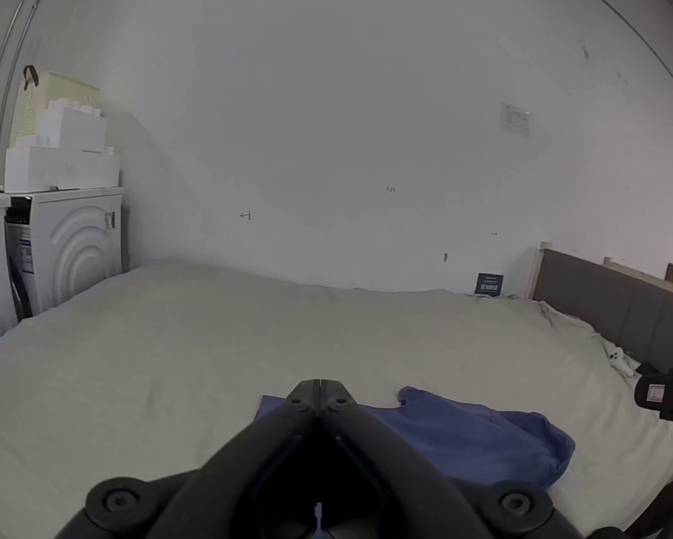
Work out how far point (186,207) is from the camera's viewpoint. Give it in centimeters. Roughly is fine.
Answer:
122 cm
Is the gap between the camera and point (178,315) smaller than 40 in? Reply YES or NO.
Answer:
YES
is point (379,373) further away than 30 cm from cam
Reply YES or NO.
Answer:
YES
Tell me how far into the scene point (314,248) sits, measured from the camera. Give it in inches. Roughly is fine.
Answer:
52 in
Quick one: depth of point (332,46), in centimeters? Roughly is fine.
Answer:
109 cm
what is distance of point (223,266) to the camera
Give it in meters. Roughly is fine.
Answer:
1.30 m
